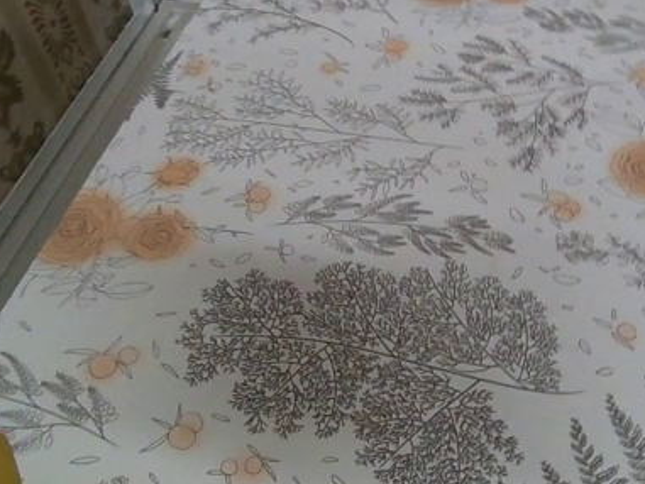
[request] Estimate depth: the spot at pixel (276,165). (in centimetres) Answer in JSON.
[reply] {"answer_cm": 33.6}
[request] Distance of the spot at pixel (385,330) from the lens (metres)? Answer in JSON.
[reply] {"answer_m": 0.278}
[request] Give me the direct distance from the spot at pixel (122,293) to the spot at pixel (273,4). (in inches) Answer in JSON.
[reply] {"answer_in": 8.6}
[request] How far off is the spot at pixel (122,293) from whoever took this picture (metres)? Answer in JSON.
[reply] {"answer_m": 0.298}
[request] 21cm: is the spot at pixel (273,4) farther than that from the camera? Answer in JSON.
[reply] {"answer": true}
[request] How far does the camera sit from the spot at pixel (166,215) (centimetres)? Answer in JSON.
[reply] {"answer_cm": 32.1}
